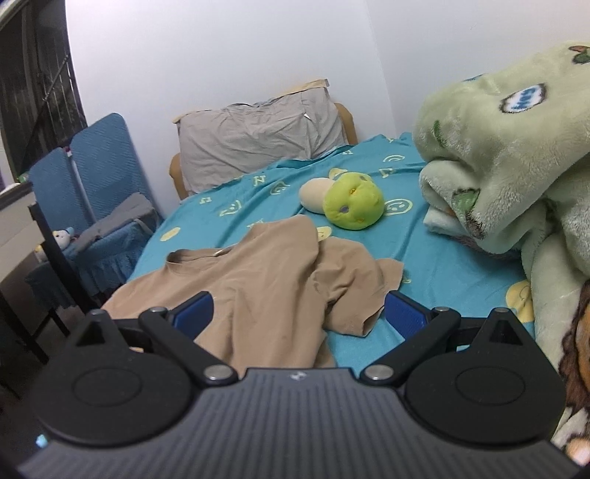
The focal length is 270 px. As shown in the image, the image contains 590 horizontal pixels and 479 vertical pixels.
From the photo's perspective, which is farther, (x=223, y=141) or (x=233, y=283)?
(x=223, y=141)

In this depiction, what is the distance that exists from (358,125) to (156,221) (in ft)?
3.303

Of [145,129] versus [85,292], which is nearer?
[85,292]

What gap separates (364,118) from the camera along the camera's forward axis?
3.989ft

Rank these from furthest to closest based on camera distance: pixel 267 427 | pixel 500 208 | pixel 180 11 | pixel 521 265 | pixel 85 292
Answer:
pixel 180 11 > pixel 85 292 > pixel 521 265 > pixel 500 208 > pixel 267 427

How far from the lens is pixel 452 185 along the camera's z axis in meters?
0.318

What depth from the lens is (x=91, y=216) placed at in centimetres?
118.4

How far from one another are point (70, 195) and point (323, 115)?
1.335 metres

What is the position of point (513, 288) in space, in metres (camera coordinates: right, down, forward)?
(0.268, 0.077, 0.261)

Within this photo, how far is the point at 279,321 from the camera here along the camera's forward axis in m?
0.289

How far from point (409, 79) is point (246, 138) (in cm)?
72.0

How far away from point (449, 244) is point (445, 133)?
174mm

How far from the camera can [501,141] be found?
0.641ft

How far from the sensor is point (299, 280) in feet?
1.124

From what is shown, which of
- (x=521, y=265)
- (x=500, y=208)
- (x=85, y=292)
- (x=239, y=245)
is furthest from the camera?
(x=85, y=292)

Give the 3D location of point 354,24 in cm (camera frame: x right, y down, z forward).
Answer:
(26.0, -95.9, 103.0)

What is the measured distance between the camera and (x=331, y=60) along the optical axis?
1095 millimetres

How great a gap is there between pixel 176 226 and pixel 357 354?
661mm

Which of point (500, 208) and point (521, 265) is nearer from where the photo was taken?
point (500, 208)

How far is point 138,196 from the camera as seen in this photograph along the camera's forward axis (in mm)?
1135

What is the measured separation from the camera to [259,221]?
62.9 cm

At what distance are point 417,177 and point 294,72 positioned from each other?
2.609 ft

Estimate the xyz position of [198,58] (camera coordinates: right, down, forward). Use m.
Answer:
(-0.454, -0.757, 1.014)
